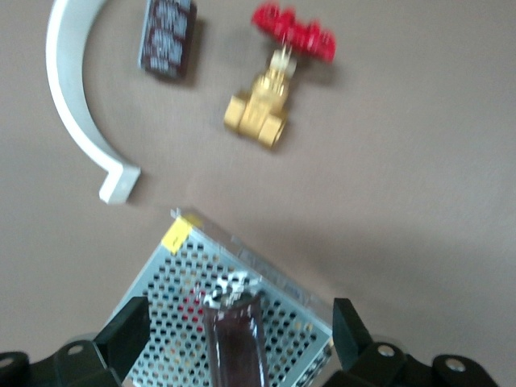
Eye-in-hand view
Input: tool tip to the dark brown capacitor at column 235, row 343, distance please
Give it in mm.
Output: Approx. 14 mm
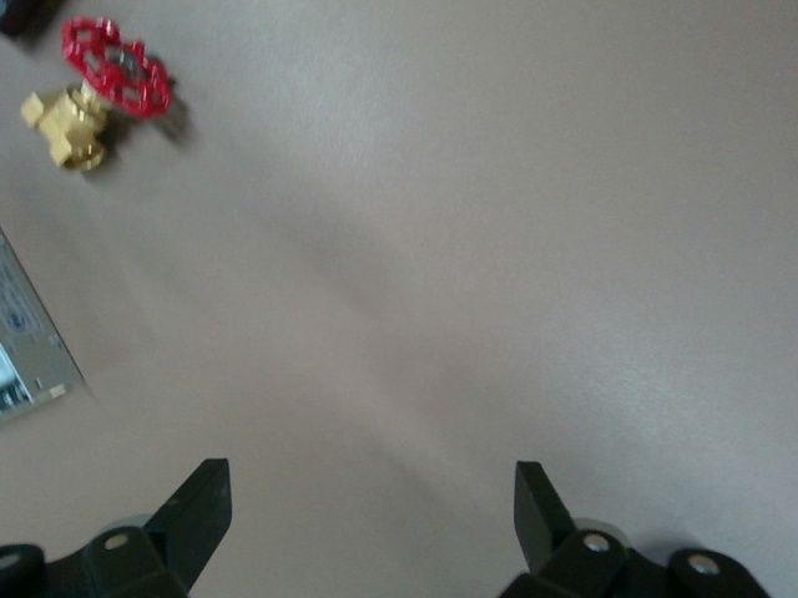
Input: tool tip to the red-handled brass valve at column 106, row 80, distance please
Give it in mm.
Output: Approx. 218 mm
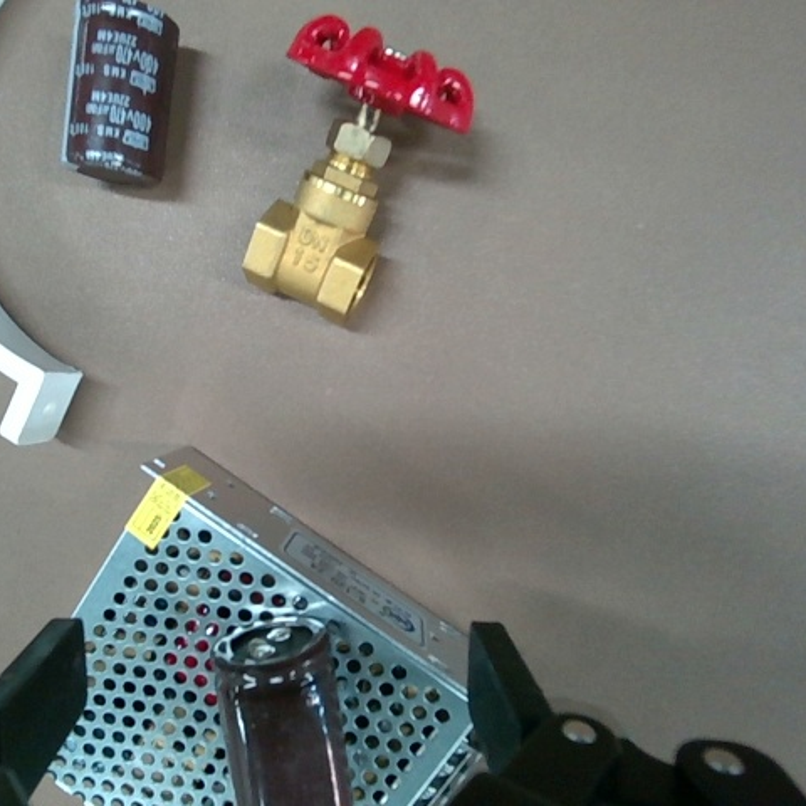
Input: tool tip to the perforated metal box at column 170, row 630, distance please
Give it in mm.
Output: Approx. 36 mm
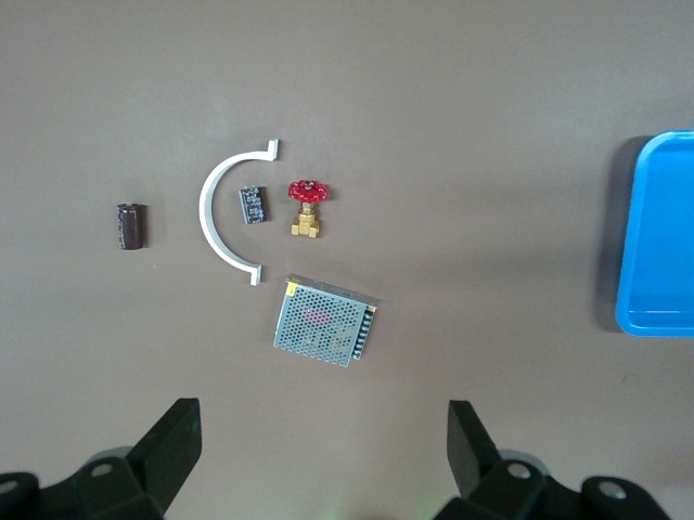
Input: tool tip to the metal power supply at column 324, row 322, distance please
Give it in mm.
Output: Approx. 415 mm
